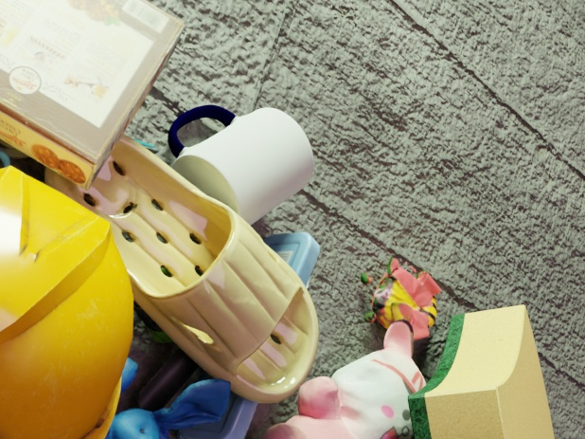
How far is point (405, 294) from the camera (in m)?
0.853
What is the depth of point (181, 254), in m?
0.610
